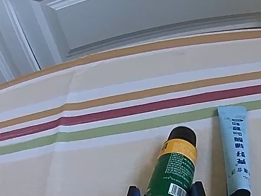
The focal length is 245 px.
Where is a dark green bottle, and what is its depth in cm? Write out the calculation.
Location: (172, 180)
Opposite edges: (152, 173), (193, 181)
Span in the image = sqrt((193 - 152)**2 + (181 - 173)**2) = 42 px
True span ~ 2.2 cm
Distance from the camera = focal length * true span / span in the image = 245 * 2.2 / 42 = 12.8 cm
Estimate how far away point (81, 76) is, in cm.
26.4
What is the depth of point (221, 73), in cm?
23.0
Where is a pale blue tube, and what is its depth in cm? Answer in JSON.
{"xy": [236, 156], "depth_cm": 14.4}
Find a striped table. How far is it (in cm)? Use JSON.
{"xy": [2, 176], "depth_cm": 17.6}
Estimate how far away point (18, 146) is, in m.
0.199
